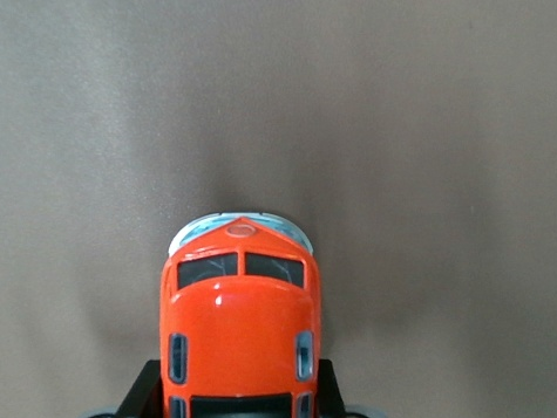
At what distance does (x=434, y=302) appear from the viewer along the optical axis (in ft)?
0.591

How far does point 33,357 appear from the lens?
16.8cm

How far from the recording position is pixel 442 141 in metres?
0.172

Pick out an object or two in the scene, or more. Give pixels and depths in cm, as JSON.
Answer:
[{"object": "bus", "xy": [239, 345], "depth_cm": 12.3}]

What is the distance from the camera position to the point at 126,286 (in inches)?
6.60

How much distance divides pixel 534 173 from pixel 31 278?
0.638 ft

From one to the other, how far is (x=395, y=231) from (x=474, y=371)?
0.068 m

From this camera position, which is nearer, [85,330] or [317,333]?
[317,333]

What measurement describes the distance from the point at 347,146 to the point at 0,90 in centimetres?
12.5

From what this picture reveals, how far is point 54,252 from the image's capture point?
0.537ft

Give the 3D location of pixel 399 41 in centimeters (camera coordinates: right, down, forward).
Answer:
(4.4, -6.1, 16.6)

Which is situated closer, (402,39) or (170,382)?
(170,382)

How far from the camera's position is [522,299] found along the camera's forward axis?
0.602 ft

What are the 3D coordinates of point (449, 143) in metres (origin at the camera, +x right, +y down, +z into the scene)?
(0.064, -0.025, 0.173)

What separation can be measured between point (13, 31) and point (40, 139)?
0.038 meters

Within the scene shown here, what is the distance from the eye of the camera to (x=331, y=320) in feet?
0.581

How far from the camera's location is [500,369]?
0.186 meters

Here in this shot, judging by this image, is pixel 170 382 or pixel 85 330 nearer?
pixel 170 382
